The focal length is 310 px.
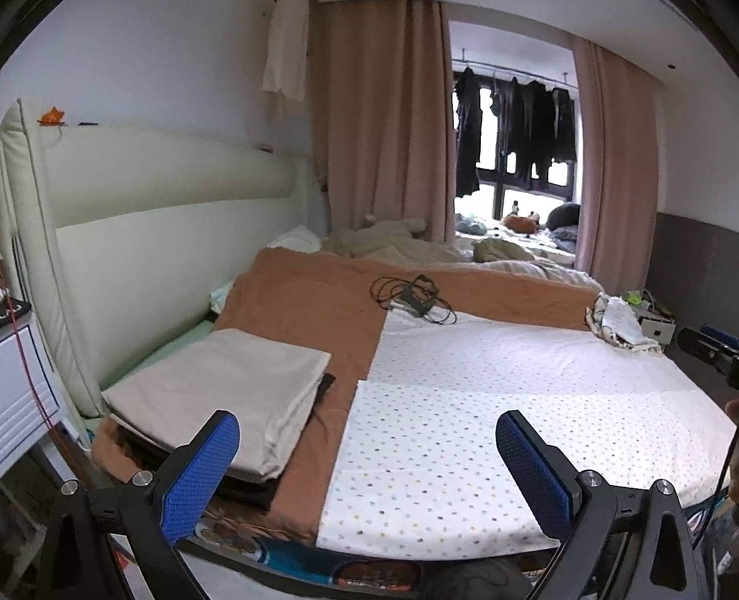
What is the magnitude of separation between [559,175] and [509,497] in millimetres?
2791

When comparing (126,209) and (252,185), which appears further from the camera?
(252,185)

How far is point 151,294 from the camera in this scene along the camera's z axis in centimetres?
63.9

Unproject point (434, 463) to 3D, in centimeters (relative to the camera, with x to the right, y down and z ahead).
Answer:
(10.0, 24.6, 41.4)

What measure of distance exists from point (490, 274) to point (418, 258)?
32.9 cm

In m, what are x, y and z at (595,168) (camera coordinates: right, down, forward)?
(1.351, -0.821, 1.357)

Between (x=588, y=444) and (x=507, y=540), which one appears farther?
(x=588, y=444)

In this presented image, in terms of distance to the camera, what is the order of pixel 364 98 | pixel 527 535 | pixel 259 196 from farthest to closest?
pixel 364 98 > pixel 259 196 > pixel 527 535

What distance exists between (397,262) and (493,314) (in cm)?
42.2

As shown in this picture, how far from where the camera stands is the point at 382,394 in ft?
1.93

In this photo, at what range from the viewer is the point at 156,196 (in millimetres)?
661

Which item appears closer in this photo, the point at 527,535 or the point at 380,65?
the point at 527,535

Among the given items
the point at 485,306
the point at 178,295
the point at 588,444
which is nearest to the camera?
the point at 588,444

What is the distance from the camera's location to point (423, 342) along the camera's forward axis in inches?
32.97

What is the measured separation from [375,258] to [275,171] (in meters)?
0.69

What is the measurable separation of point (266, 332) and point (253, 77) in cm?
121.0

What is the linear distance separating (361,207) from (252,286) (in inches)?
39.51

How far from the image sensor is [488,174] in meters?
2.38

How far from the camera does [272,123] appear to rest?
135.8 cm

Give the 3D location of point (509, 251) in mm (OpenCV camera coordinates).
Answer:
(666, -242, 1357)

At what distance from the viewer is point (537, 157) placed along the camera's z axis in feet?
5.87

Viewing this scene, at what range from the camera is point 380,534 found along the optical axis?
0.971ft

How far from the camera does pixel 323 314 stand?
2.926 feet
